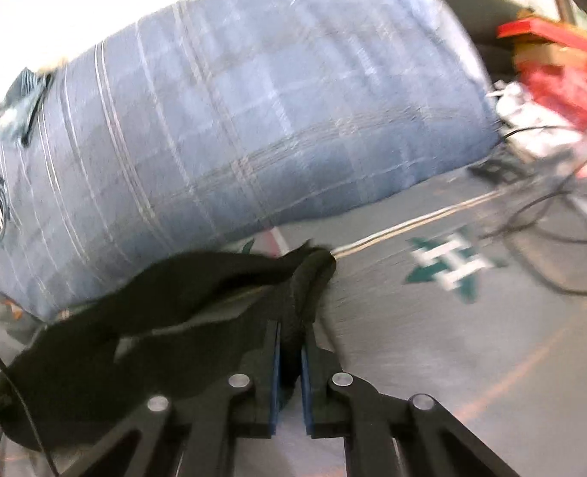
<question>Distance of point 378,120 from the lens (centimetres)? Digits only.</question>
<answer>34.0</answer>
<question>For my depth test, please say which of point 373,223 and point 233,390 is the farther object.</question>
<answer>point 373,223</answer>
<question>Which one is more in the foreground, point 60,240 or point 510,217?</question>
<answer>point 510,217</answer>
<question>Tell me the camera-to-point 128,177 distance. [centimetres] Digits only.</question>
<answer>32.9</answer>
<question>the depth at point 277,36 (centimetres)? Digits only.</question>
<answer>30.1</answer>
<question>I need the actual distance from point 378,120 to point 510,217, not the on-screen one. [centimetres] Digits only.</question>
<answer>22.1</answer>
